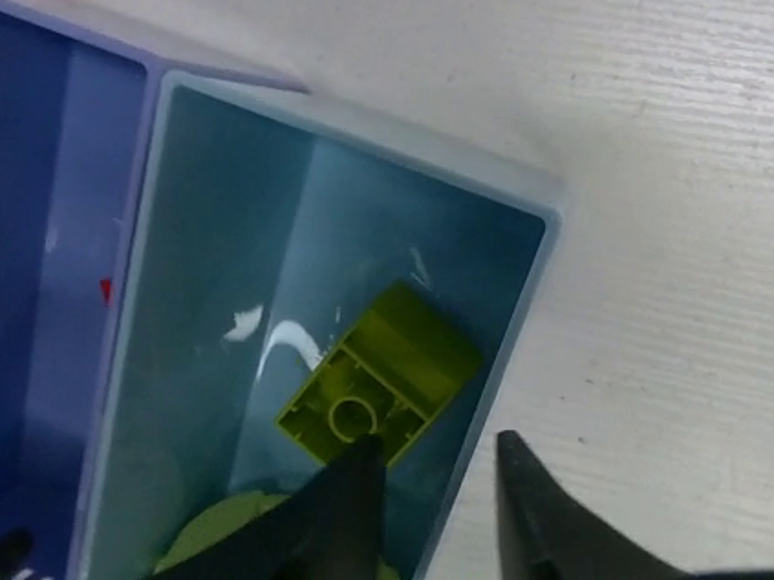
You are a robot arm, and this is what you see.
sideways offset of the medium blue bin near (x=15, y=110) from fingertips	left: 4.3 in
forward TCP travel left to the medium blue bin near (x=15, y=110)	3.3 in
